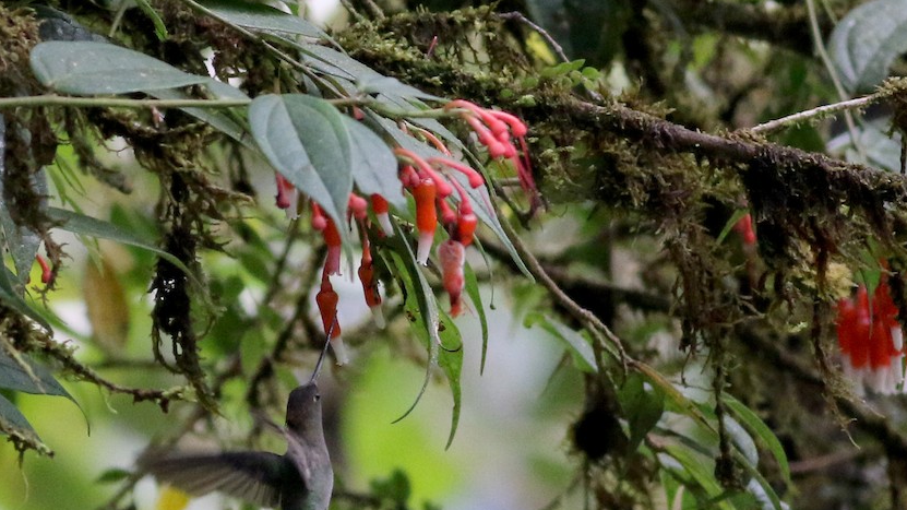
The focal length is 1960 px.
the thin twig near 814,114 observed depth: 95.0 centimetres
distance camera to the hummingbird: 106.7 centimetres
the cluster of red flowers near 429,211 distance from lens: 79.9 centimetres
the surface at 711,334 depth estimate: 100.1 centimetres
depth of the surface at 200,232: 93.9 centimetres
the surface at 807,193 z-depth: 94.0 centimetres
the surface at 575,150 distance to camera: 97.5 centimetres
